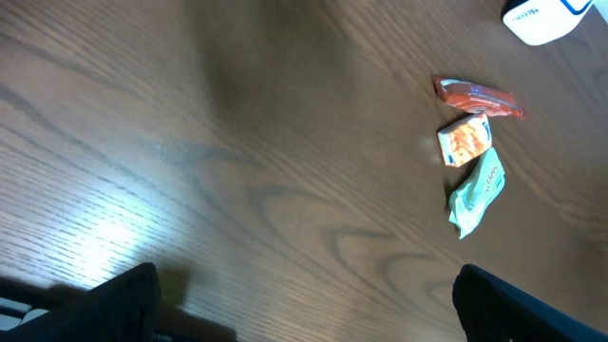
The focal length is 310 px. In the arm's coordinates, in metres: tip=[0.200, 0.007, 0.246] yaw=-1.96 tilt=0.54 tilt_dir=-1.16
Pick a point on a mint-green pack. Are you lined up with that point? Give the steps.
Mint-green pack: at (476, 194)
Going straight down, the gripper lands at: (212, 184)
Error right in the picture ~ 0.370 m
Error up in the picture ~ -0.023 m
Picture right, in the arm's axes = (cos(yaw), sin(yaw)) = (cos(-1.96), sin(-1.96)) = (-0.379, -0.925)
Picture up, in the arm's axes = (-sin(yaw), cos(yaw)) = (0.925, -0.379)
Move = error right * picture right + error up * picture up = 0.370 * (-0.379, -0.925) + (-0.023) * (0.925, -0.379) = (-0.162, -0.334) m
Goal = tip + move = (0.200, 0.007) + (-0.162, -0.334) = (0.038, -0.327) m
Length of the move = sqrt((-0.162)**2 + (-0.334)**2) = 0.371 m
Lined up (within 0.02 m)? 0.371 >= 0.02, so no
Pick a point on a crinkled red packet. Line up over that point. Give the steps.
Crinkled red packet: at (465, 95)
Going straight down, the gripper lands at: (212, 184)
Error right in the picture ~ 0.322 m
Error up in the picture ~ 0.115 m
Picture right, in the arm's axes = (cos(yaw), sin(yaw)) = (cos(-1.96), sin(-1.96)) = (-0.379, -0.925)
Picture up, in the arm's axes = (-sin(yaw), cos(yaw)) = (0.925, -0.379)
Move = error right * picture right + error up * picture up = 0.322 * (-0.379, -0.925) + 0.115 * (0.925, -0.379) = (-0.016, -0.341) m
Goal = tip + move = (0.200, 0.007) + (-0.016, -0.341) = (0.184, -0.334) m
Length of the move = sqrt((-0.016)**2 + (-0.341)**2) = 0.341 m
Lined up already (within 0.02 m)? 0.341 >= 0.02, so no
